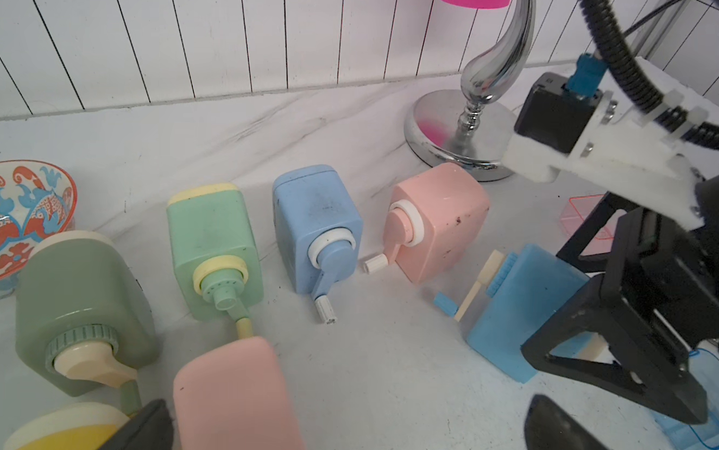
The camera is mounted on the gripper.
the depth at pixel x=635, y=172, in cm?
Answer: 18.0 centimetres
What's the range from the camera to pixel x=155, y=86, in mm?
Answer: 435 millimetres
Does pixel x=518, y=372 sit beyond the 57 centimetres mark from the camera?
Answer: No
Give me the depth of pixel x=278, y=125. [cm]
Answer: 42.6 centimetres
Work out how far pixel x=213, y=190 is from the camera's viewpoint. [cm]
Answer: 25.0 centimetres
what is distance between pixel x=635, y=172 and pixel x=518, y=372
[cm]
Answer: 15.3 centimetres
